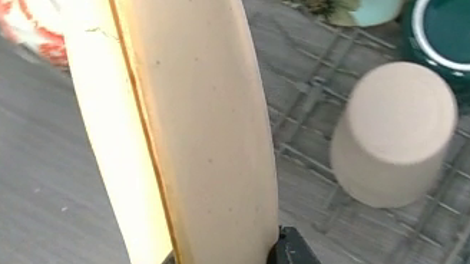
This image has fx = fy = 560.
1. What is the distance between the camera and the dark teal mug? Roughly is fine.
Roughly 15 inches from the viewpoint.
2. narrower than 1 inch, the beige handleless cup?
No.
3. what depth is the beige handleless cup at
Roughly is fine.
Roughly 13 inches.
